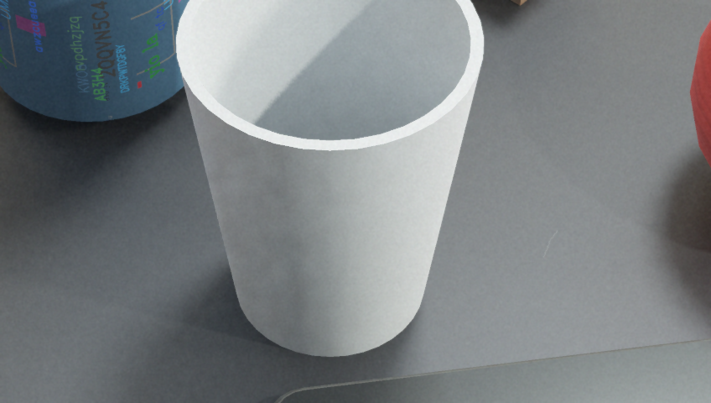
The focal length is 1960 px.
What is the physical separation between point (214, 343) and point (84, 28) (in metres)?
0.092

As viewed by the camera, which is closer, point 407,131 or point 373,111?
point 407,131

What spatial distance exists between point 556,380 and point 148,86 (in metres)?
0.144

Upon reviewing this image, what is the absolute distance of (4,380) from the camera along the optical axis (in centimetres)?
49.5

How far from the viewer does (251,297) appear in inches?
19.47

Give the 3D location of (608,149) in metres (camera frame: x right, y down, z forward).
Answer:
(0.071, -0.015, 0.551)

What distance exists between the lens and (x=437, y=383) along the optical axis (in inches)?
19.12

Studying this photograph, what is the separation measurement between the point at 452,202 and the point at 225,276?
0.067m

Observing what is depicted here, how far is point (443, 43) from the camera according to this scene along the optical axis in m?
0.473

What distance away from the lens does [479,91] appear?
1.857 ft

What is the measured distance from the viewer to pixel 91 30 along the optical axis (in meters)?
0.523

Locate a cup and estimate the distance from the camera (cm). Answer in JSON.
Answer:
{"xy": [333, 203], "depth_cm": 44.5}

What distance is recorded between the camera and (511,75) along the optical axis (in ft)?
1.873

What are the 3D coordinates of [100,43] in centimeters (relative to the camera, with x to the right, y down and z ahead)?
(-6.9, -4.3, 52.7)

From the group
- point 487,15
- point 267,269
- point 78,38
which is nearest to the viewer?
point 267,269

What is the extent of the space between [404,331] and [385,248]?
4.7cm

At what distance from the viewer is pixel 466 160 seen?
54.8 centimetres

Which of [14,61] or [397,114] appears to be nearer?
[397,114]
